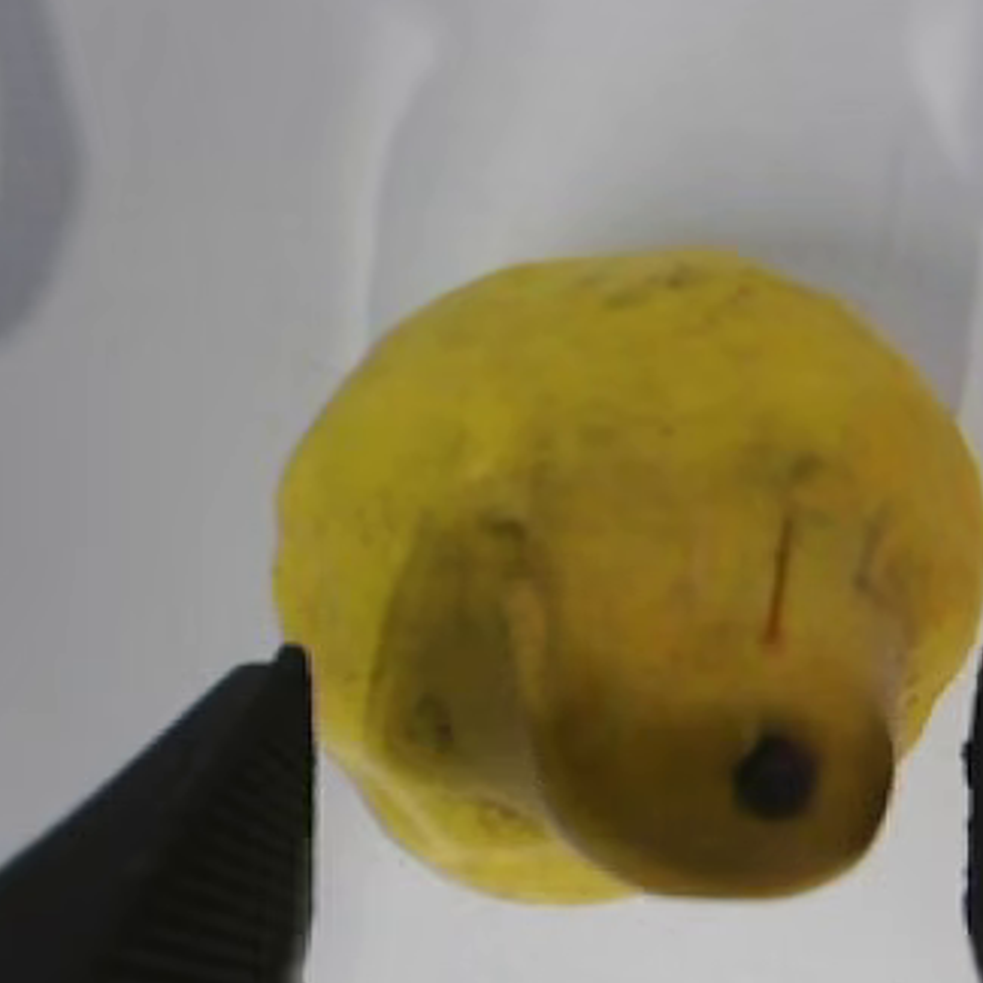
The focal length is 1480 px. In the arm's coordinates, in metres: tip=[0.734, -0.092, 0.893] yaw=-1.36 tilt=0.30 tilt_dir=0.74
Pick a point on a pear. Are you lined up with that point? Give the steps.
Pear: pixel (627, 558)
Where the gripper would land: (633, 755)
Offset right in the image ≈ -0.002 m
Offset up in the image ≈ 0.016 m
Image right, in the arm's axes = (cos(yaw), sin(yaw)) = (cos(-1.36), sin(-1.36)) = (0.209, -0.978)
Image up, in the arm's axes = (-sin(yaw), cos(yaw)) = (0.978, 0.209)
Move = offset right × image right + offset up × image up = -0.002 × (0.209, -0.978) + 0.016 × (0.978, 0.209) = (0.015, 0.005) m
New position = tip + move = (0.734, -0.092) + (0.015, 0.005) = (0.749, -0.087) m
Distance to move = √(0.015² + 0.005²) = 0.016 m
Lined up (within 0.02 m)? 0.016 < 0.02, so yes
